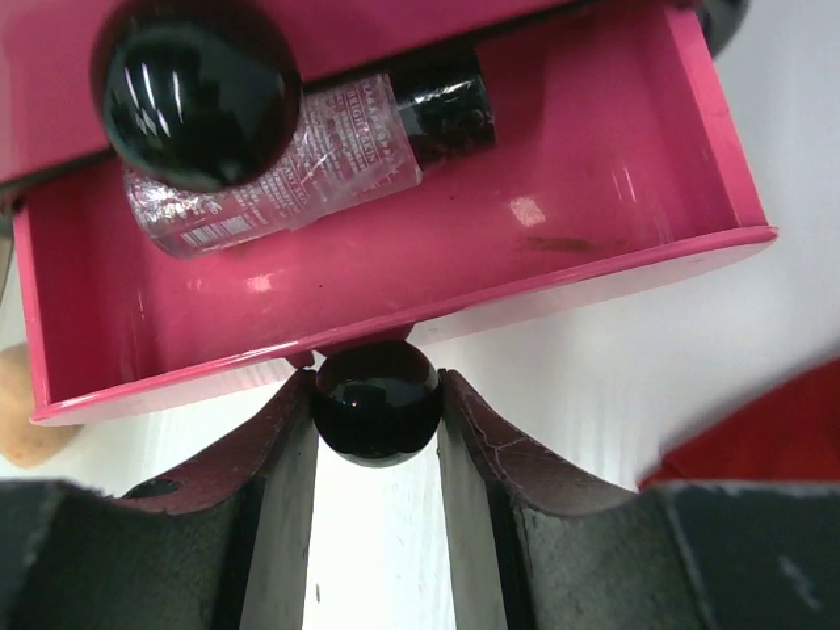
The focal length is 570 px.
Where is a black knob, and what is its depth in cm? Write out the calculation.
Position in the image: (194, 68)
Endpoints: (95, 96), (301, 96)
Size in pixels = 301 - 95 = 206 px
Physical size ≈ 3.0 cm
Depth = focal length × physical size / size in pixels = 570 × 3.0 / 206 = 8.3 cm
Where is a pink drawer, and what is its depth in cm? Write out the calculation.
Position in the image: (608, 206)
Endpoints: (24, 299), (730, 119)
Size in pixels = √((730 - 24)² + (299 - 119)²) = 729 px
Physical size ≈ 17.3 cm
Depth = focal length × physical size / size in pixels = 570 × 17.3 / 729 = 13.5 cm
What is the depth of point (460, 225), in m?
0.156
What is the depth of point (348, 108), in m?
0.123
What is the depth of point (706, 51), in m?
0.121
